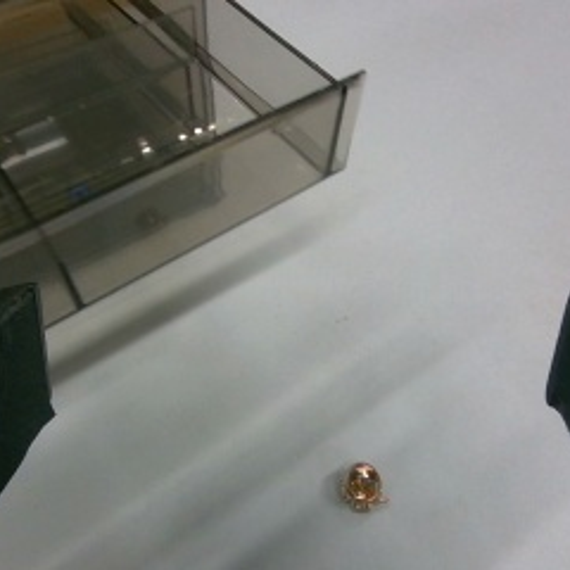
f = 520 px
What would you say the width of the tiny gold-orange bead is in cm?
1.2 cm
